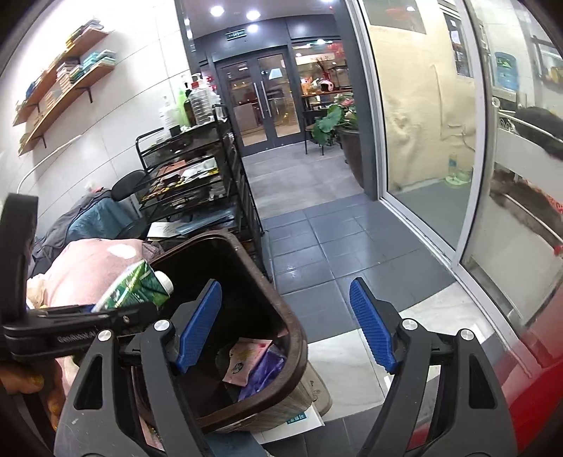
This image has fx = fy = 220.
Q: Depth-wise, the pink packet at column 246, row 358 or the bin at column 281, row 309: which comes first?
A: The bin.
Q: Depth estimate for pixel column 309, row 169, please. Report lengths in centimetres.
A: 267.2 centimetres.
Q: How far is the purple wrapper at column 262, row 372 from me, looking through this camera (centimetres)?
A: 36.0 centimetres.
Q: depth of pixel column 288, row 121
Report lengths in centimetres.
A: 393.2 centimetres.
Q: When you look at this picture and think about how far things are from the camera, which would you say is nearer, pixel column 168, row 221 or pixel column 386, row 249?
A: Pixel column 168, row 221.
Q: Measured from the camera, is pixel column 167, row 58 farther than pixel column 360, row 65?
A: No.
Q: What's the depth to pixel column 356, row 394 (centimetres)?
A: 53.2 centimetres.
